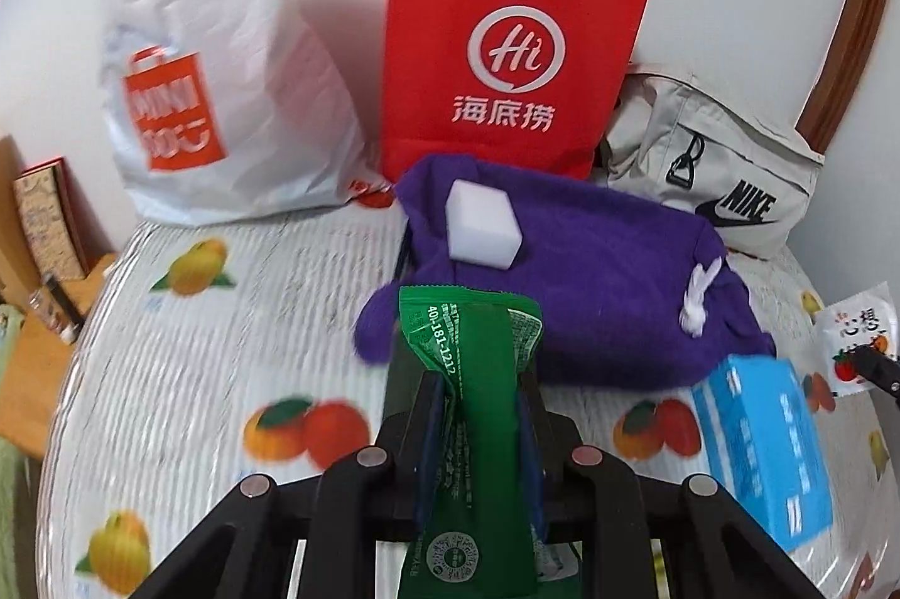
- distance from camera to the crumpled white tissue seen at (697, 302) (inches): 12
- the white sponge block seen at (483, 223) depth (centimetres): 30
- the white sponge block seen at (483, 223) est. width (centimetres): 6
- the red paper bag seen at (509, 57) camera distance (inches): 12
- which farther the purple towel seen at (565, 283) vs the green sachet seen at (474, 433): purple towel
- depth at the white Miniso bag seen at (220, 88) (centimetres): 19
